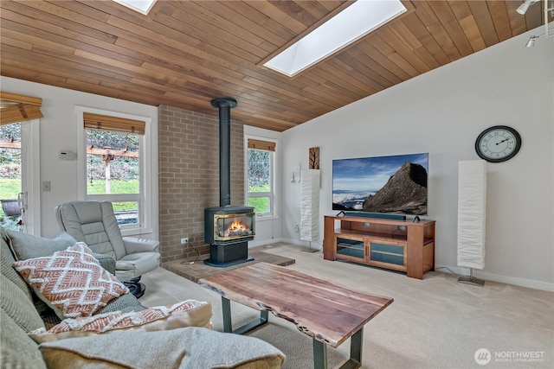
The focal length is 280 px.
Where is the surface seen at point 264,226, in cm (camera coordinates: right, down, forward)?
(-24, 82, 536)

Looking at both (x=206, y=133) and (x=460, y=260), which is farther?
(x=206, y=133)

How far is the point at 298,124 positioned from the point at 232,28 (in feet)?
9.73

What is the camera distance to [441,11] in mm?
2609

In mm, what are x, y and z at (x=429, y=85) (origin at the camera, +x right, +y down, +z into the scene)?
(2092, -1351, 3803)

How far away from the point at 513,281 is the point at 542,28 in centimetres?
286

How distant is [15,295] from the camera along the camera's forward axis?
1.02m

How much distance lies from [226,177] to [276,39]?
1.98 metres

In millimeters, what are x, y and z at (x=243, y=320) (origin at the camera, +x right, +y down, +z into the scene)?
(-289, 1179, 2410)

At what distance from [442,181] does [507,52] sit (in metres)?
1.66

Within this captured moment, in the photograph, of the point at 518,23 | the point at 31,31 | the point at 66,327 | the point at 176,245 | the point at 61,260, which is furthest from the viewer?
the point at 176,245

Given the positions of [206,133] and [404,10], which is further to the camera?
[206,133]

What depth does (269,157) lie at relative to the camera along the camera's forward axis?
558cm

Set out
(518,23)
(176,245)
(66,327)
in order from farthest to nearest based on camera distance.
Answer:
1. (176,245)
2. (518,23)
3. (66,327)

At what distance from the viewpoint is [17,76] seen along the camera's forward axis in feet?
9.32

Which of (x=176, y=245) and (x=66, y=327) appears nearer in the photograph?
(x=66, y=327)

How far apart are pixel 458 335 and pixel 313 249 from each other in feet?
9.60

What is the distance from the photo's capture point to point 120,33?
2.39 m

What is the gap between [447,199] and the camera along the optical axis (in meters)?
3.68

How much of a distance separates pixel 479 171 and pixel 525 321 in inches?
60.0

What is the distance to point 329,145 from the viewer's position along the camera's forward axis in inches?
193

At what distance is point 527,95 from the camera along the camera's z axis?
3137mm

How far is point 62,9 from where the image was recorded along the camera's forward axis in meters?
2.09
